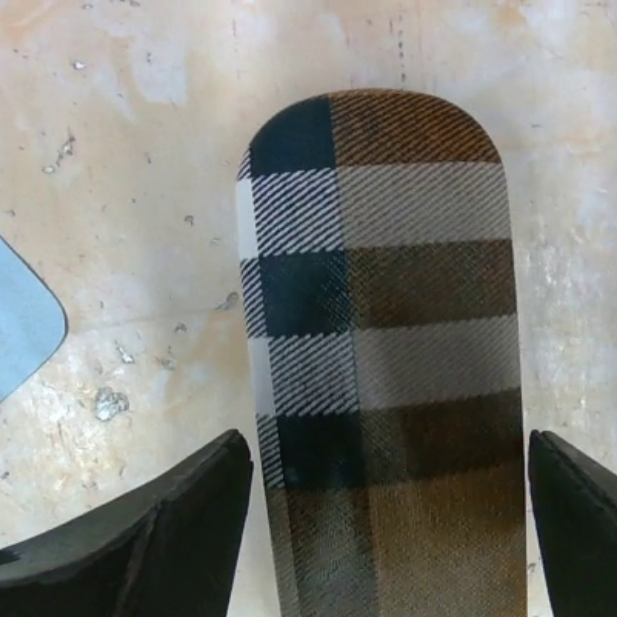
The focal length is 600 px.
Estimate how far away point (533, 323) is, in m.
0.164
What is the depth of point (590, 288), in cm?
16.3
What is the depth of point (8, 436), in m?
0.162
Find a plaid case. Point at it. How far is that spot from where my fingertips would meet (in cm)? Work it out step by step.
Where the fingertips would meet: pixel (390, 447), depth ≈ 14.9 cm
Plaid case: pixel (376, 245), depth ≈ 12.3 cm
Ahead = object depth - fingertip depth = 12.3 - 14.9 = -2.6 cm
Right of the fingertips ≈ -0.3 cm
Down from the fingertips ≈ -4.5 cm
Straight-line distance = √(ahead² + right² + down²) = √((-2.6)² + (-0.3)² + (-4.5)²) = 5.2 cm
